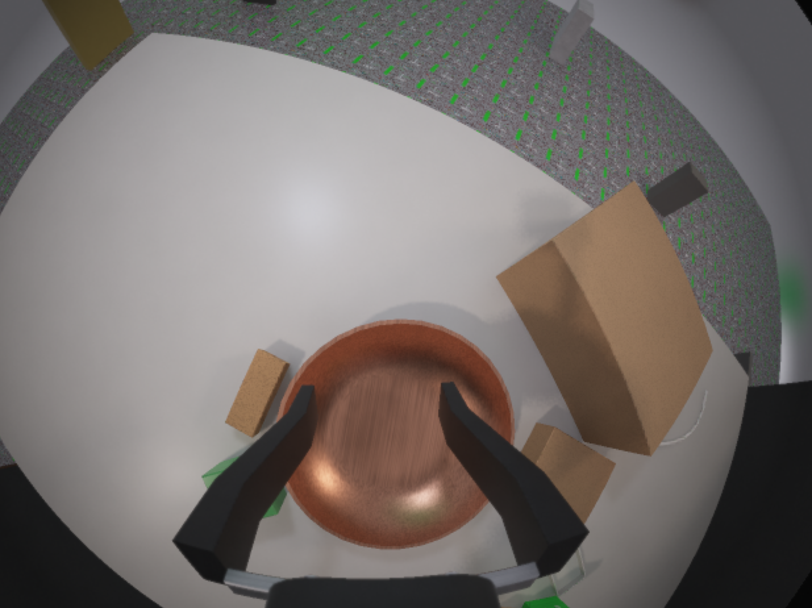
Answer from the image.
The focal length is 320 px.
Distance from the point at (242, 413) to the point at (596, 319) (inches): 10 inches
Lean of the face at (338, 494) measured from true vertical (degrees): 50°
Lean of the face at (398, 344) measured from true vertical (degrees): 43°
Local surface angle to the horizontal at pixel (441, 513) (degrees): 52°
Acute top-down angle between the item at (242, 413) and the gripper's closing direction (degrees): 65°
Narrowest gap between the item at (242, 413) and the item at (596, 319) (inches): 7 inches
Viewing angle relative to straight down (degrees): 16°
